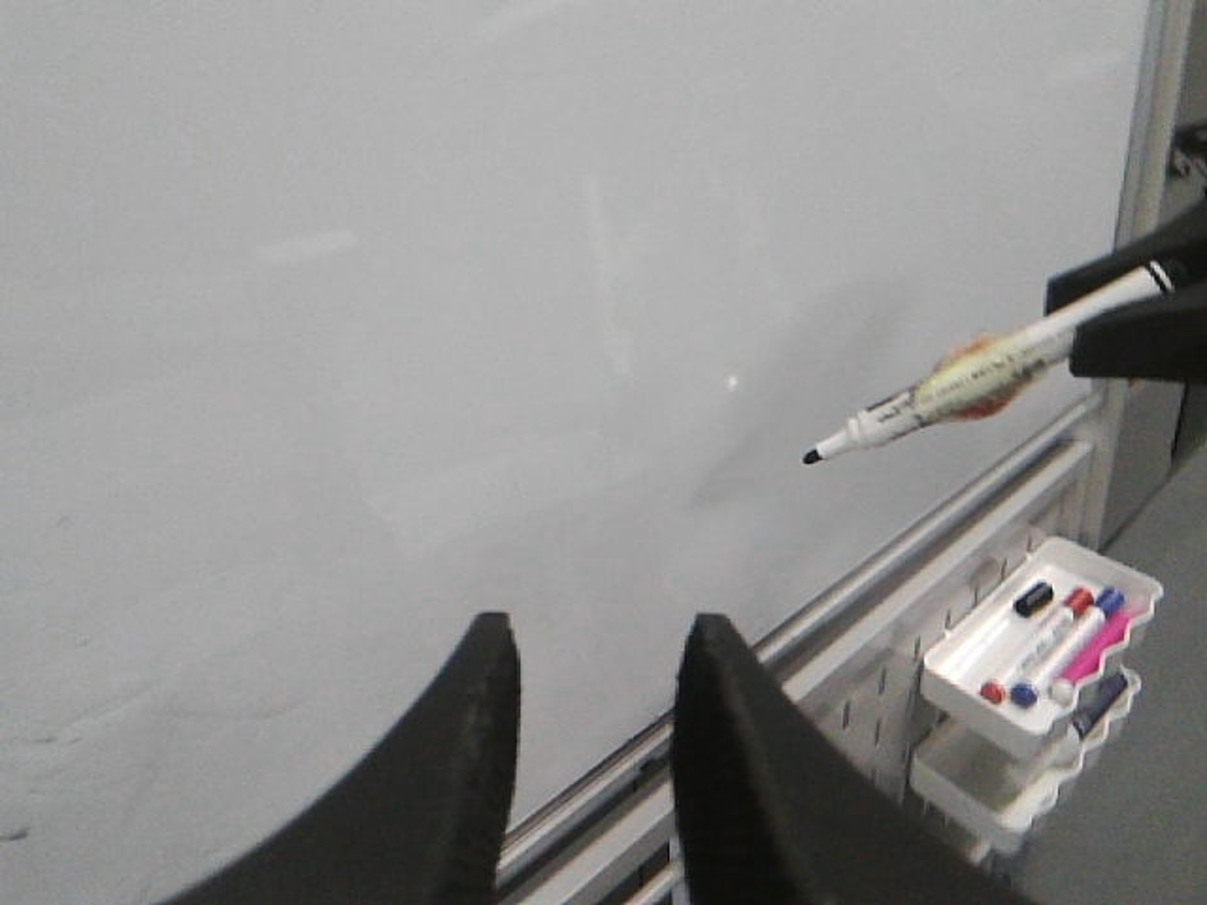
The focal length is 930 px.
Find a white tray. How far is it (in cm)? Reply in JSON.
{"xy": [1021, 730], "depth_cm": 59.5}
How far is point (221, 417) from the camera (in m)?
0.247
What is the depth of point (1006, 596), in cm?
70.3
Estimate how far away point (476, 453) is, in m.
0.310
